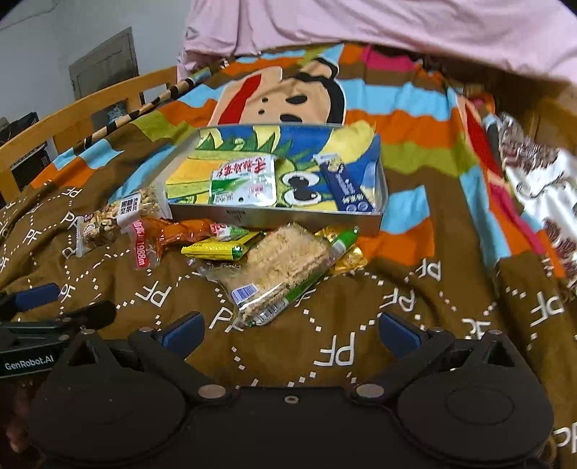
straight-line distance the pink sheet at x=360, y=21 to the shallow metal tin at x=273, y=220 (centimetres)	62
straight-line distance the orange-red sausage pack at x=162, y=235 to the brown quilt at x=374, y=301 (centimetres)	23
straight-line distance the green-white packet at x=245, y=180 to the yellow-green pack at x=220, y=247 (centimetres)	16
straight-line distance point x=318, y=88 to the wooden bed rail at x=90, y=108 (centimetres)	58
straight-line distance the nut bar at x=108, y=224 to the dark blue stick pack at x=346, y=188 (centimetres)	32
